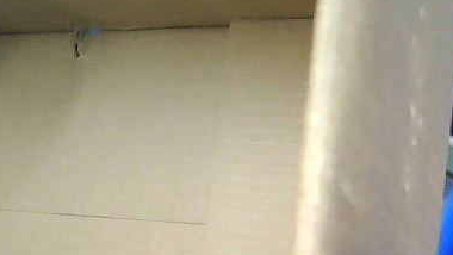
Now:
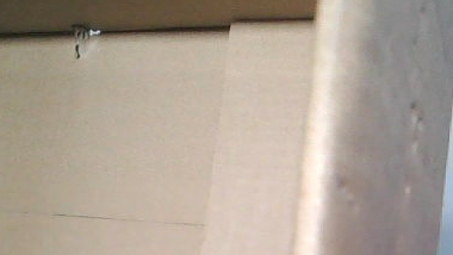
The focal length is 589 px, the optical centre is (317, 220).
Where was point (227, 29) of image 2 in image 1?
[226, 28]
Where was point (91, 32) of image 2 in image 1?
[90, 31]
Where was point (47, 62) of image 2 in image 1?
[48, 61]
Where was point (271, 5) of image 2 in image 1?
[272, 4]
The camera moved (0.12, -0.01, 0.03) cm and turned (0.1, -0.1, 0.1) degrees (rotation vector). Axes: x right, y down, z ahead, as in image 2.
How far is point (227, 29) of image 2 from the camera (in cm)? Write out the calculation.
Match in image 1: (226, 28)
Lens distortion: small
Corrected for the turn = (226, 28) rotated by (-0.1, 0.1, -0.1) degrees = (227, 29)
Shift in x = 227 - 227 = 0 px, too small to triangulate
Estimated depth ≈ 37.1 cm
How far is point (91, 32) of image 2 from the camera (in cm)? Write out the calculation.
Match in image 1: (90, 31)
Lens distortion: small
Corrected for the turn = (90, 31) rotated by (-0.1, 0.1, -0.1) degrees = (91, 33)
Shift in y = 33 - 32 = 1 px, too small to triangulate
Estimated depth ≈ 40.1 cm
